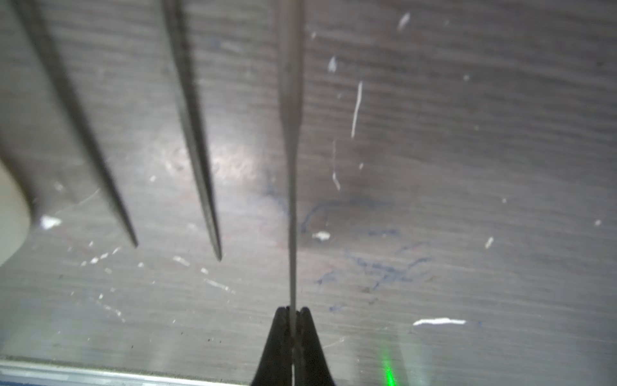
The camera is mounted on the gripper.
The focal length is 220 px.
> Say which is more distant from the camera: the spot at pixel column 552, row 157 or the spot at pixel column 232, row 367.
spot at pixel column 232, row 367
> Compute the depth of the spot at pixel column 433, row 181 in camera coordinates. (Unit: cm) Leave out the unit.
8
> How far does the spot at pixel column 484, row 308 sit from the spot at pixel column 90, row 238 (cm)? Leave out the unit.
22
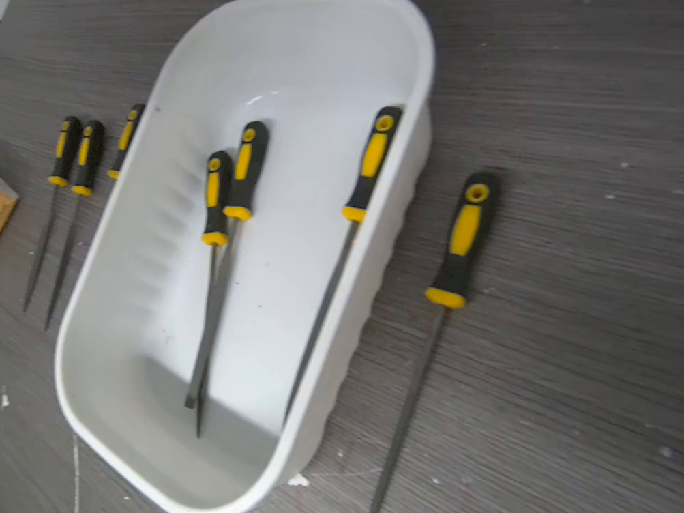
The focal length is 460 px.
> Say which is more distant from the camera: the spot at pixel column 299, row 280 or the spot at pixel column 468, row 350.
spot at pixel column 299, row 280
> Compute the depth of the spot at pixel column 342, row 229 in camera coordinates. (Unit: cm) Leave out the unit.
27
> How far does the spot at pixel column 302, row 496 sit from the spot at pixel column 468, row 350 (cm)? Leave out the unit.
11
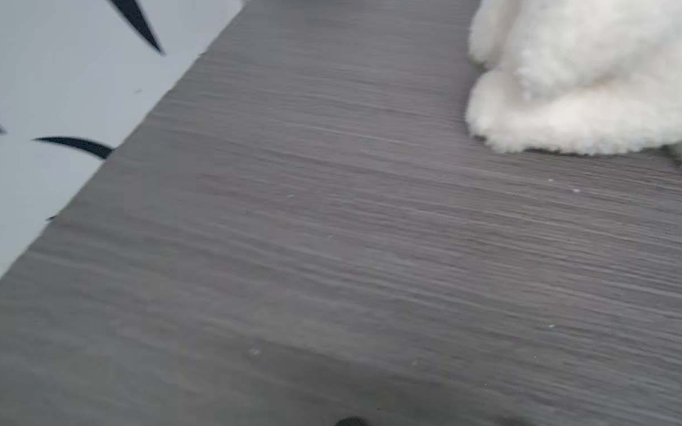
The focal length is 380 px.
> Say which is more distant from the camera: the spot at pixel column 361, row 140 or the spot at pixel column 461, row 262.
spot at pixel column 361, row 140
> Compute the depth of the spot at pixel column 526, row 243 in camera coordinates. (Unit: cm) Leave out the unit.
18
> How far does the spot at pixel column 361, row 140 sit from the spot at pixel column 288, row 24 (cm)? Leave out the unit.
16
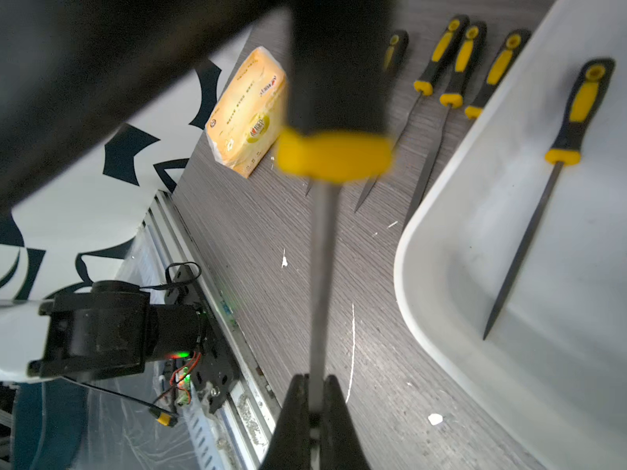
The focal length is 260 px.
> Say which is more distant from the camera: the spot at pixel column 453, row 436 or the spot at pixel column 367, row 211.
spot at pixel column 367, row 211
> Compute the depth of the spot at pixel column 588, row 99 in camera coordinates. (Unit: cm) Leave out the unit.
15
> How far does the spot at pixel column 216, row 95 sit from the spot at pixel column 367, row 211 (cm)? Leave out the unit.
44
